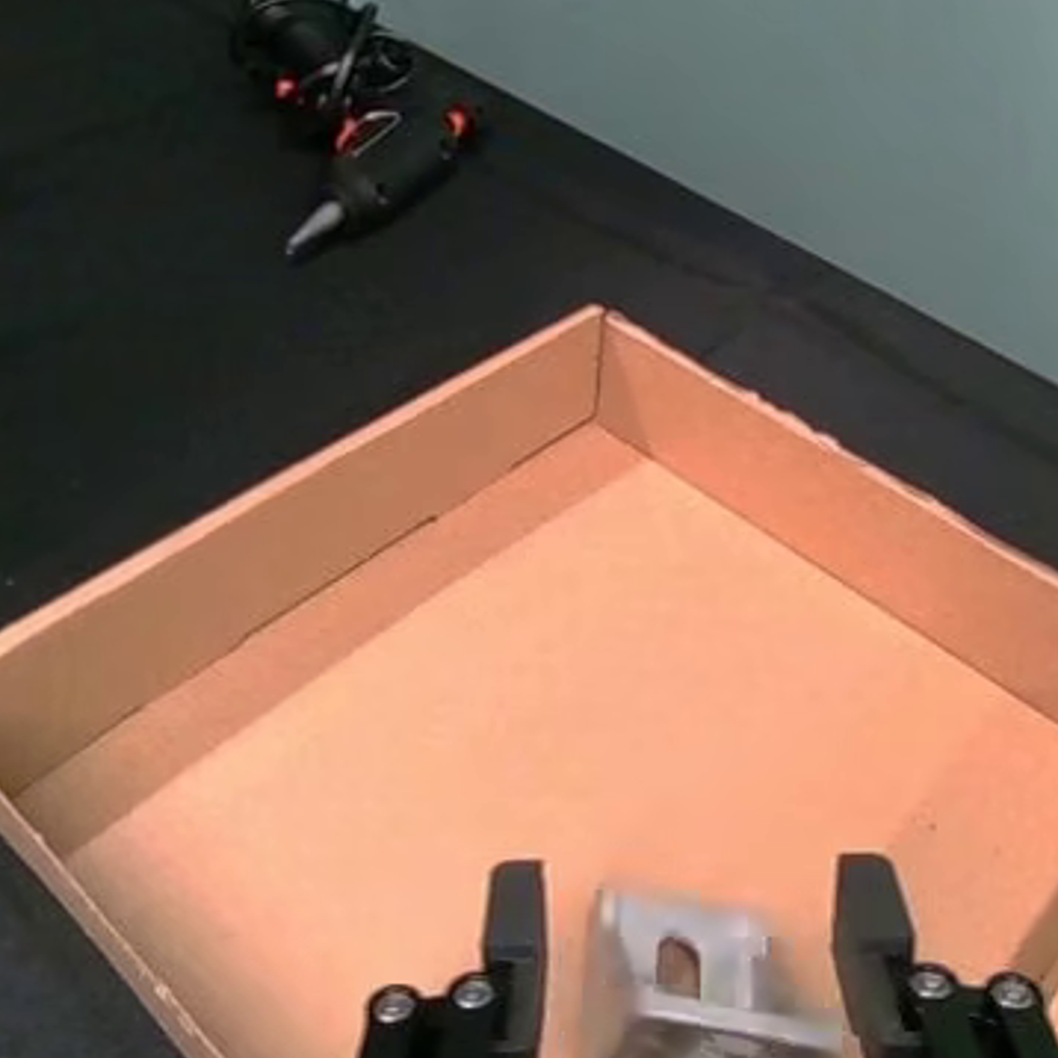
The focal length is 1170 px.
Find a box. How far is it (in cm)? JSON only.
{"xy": [589, 616], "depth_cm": 30.5}
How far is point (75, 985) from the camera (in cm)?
22.6
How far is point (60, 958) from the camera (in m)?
0.229
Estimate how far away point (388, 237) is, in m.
0.432
